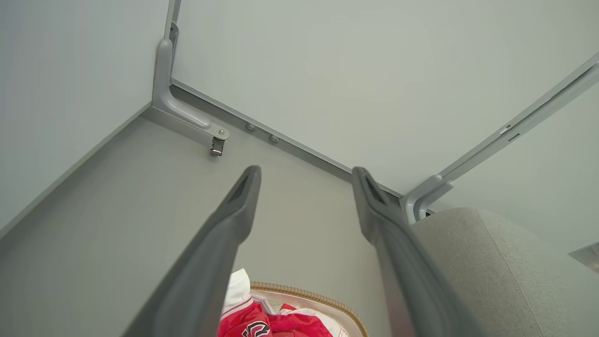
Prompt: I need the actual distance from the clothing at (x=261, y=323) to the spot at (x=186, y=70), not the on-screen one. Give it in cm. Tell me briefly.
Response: It comes to 73.3 cm.

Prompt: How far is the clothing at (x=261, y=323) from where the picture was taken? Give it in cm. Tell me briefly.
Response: Somewhere near 33.8 cm.

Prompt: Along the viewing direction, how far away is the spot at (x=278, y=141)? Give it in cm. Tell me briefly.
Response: 92.8 cm or so.

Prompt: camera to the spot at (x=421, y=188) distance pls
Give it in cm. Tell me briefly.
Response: It's 91.1 cm away.

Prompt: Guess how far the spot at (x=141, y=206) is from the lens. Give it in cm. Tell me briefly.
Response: That's 52.6 cm.

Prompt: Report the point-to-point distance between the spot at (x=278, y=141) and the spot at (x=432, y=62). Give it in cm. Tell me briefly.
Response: Just about 57.7 cm.

